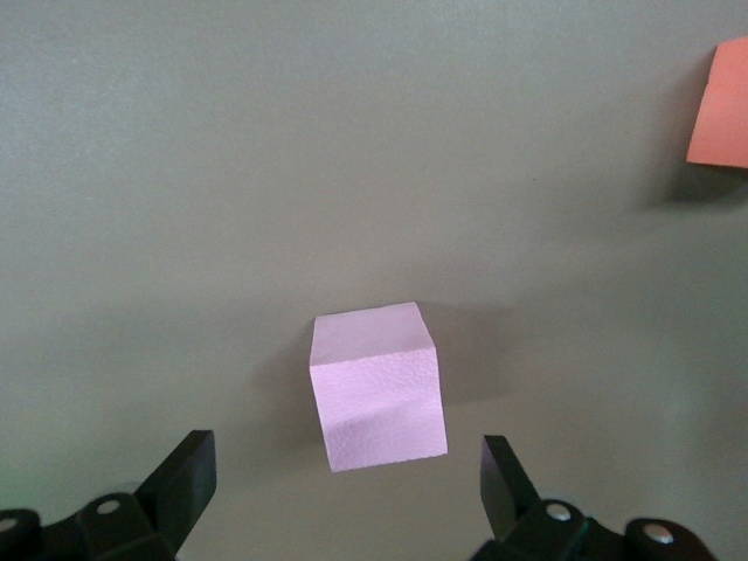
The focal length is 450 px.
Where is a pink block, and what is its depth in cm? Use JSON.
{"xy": [372, 361], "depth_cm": 20.4}
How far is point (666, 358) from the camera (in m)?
0.294
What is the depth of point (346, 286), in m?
0.265
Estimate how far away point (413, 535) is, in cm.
32.6
